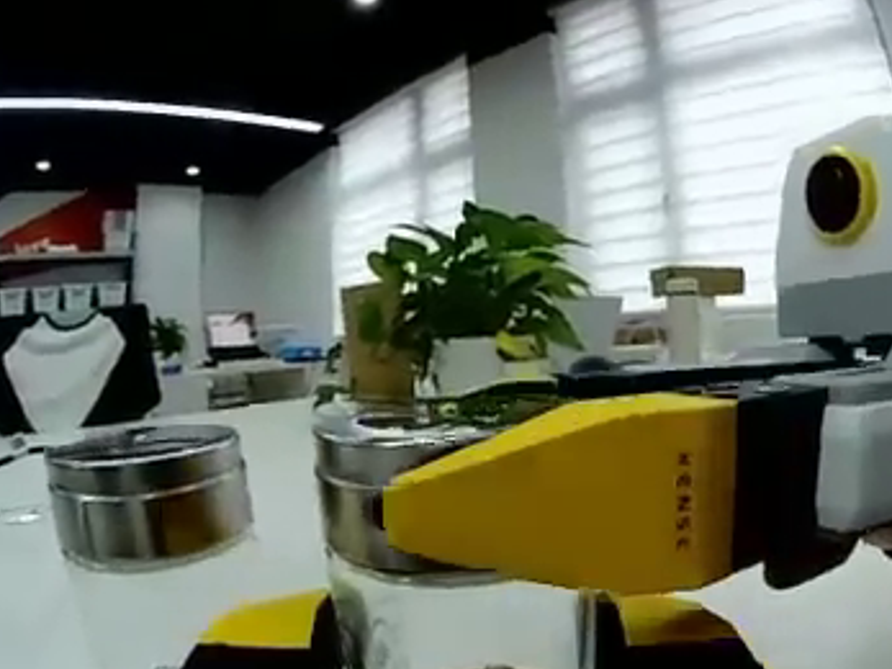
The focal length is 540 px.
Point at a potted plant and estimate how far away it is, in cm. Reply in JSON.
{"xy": [481, 286], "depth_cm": 86.9}
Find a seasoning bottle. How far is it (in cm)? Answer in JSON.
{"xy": [469, 659], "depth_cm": 8.4}
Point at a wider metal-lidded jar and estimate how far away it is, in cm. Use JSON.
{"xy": [150, 497], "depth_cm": 9.6}
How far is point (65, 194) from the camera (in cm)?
386.1
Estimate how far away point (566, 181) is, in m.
2.669
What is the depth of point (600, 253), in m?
2.589
